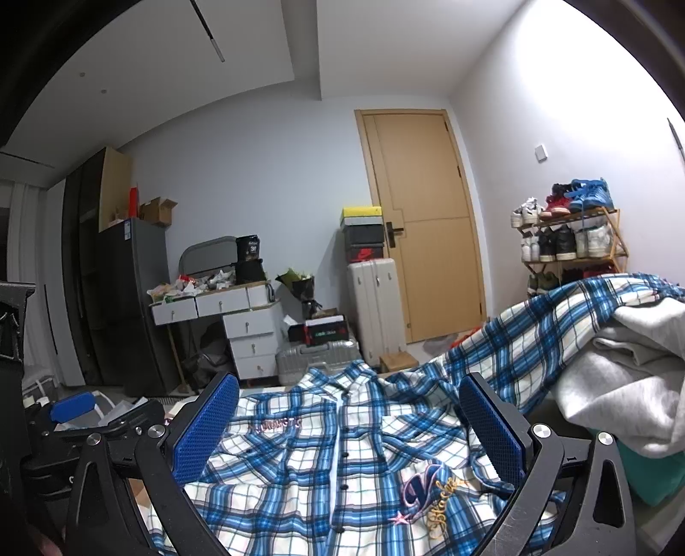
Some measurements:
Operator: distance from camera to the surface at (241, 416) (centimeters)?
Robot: Maybe 47.5 cm.
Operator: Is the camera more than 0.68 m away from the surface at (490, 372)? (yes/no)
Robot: No
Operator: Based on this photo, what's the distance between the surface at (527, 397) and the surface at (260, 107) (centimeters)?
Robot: Roughly 257.1 cm.
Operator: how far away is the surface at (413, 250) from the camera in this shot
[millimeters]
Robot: 2024 mm or so.
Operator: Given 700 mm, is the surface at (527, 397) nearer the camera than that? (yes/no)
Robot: Yes
